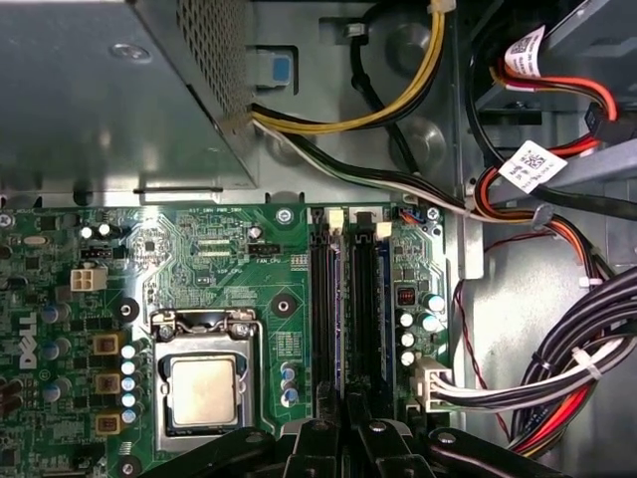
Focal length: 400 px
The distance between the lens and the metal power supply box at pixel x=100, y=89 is 0.077 m.
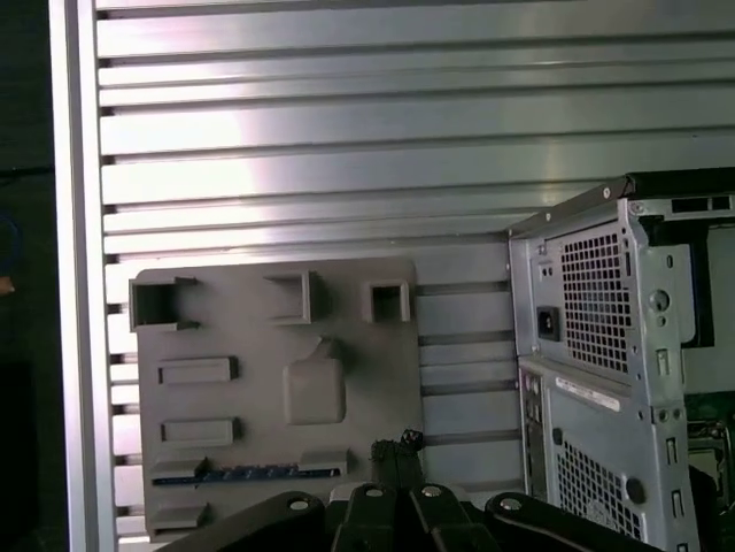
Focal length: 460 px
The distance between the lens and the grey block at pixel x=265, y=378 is 0.352 m.
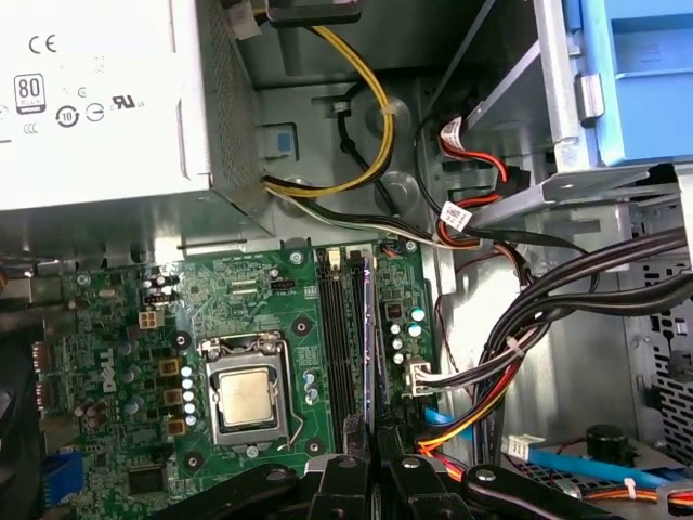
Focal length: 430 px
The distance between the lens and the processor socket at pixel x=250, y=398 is 0.261 m.
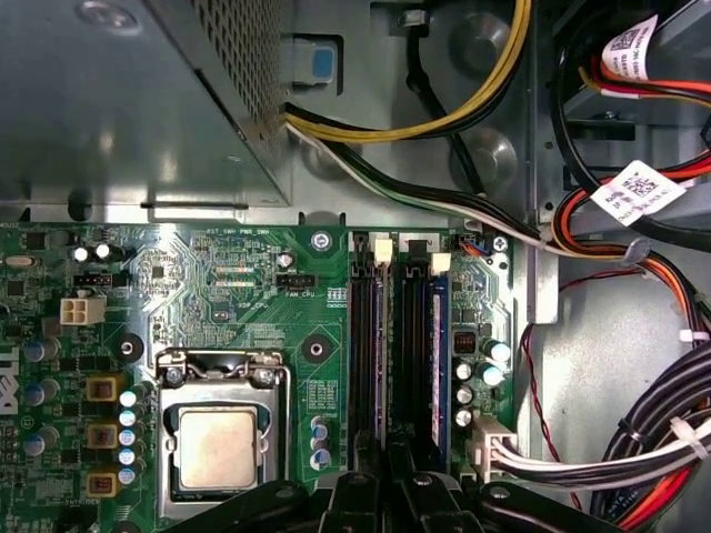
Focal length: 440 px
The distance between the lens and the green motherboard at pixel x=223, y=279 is 0.177 m.
